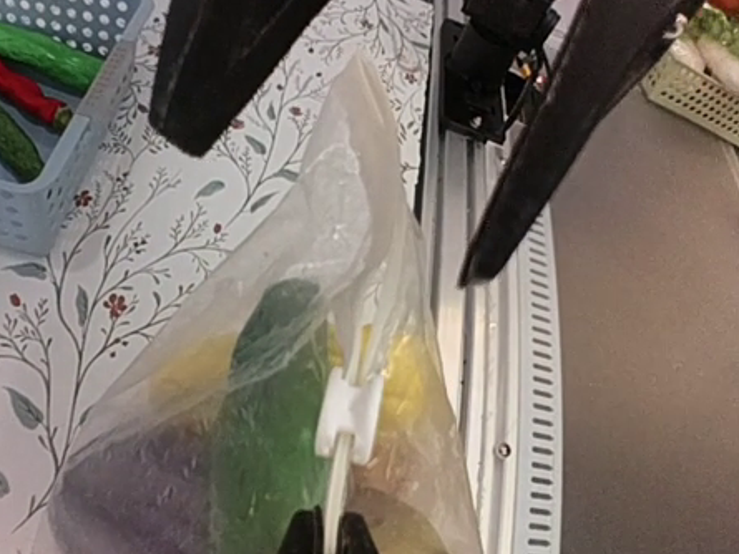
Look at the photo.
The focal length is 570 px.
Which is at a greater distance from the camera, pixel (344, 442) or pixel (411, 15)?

pixel (411, 15)

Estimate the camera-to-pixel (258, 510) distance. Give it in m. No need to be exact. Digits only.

0.11

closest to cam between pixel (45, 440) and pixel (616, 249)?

pixel (45, 440)

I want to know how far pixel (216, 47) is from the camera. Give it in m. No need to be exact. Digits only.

0.09

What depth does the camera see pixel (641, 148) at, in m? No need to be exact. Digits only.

0.65

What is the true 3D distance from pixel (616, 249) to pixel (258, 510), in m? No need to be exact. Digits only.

0.50

